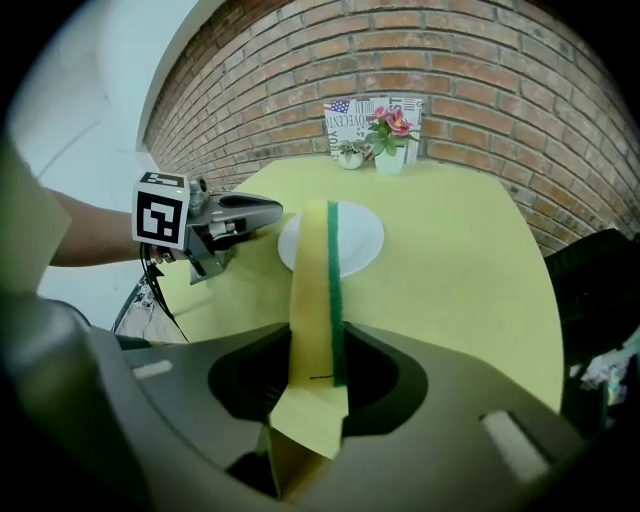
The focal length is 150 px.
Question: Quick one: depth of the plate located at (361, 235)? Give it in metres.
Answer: Roughly 0.211 metres.

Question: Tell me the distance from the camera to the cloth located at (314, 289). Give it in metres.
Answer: The cloth located at (314, 289) sits about 0.082 metres away.

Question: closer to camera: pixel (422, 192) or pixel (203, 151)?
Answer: Pixel (422, 192) is closer.

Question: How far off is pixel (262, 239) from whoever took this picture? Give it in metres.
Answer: The depth is 0.255 metres.

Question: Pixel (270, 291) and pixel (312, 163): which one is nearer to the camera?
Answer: Going with pixel (270, 291).

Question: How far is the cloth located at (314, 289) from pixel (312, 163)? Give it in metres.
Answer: Best guess: 0.483 metres.

